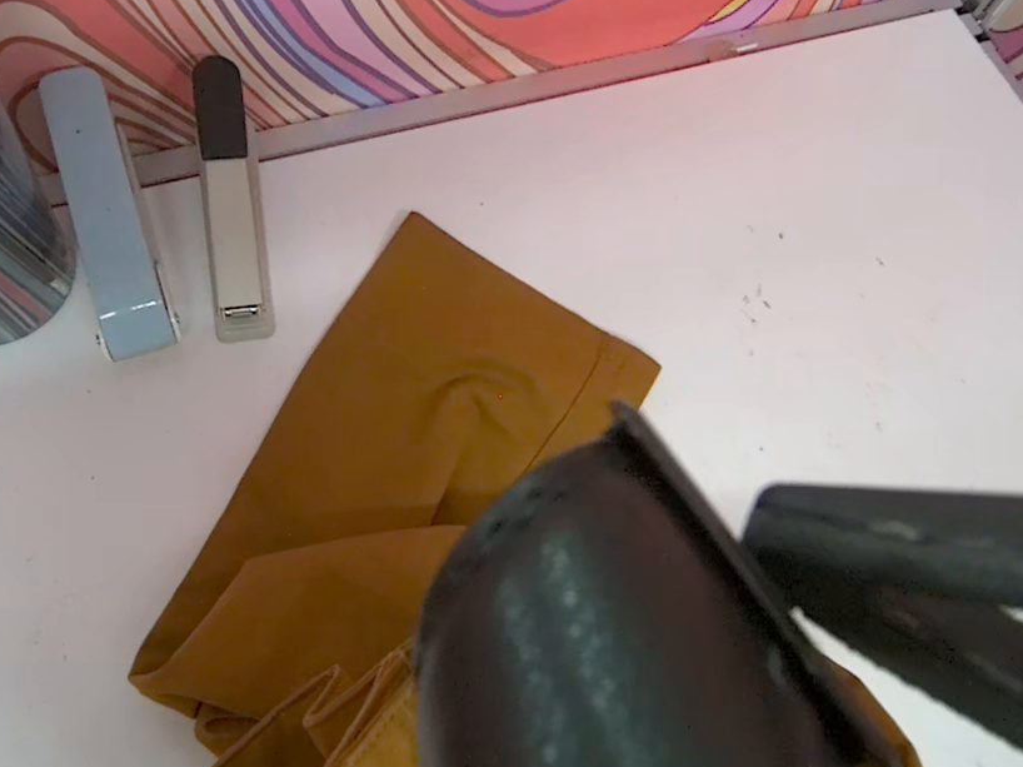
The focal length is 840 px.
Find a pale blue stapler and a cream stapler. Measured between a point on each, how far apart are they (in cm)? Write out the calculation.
Pale blue stapler: pixel (111, 225), depth ≈ 44.1 cm
Cream stapler: pixel (230, 210), depth ≈ 47.1 cm
Offset across the image ≈ 5.6 cm
Depth offset = 47.1 - 44.1 = 3.0 cm
Distance = √(offset across the image² + depth offset²) = √(5.6² + 3.0²) = 6.4 cm
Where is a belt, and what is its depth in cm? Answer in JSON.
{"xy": [614, 745], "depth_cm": 6.9}
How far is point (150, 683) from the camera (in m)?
0.375
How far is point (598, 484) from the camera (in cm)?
8.4
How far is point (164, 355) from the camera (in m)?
0.475
